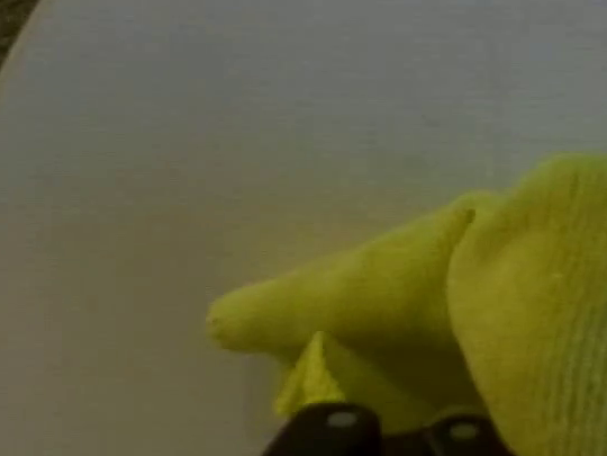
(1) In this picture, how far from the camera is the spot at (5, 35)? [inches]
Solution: Around 48 in
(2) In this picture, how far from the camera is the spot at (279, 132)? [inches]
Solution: Around 8 in
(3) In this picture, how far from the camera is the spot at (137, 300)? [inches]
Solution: Around 9 in
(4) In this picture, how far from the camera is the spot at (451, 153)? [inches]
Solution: Around 7 in
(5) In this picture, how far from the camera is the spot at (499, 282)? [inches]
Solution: Around 5 in
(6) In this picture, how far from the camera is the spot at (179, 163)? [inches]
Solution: Around 9 in
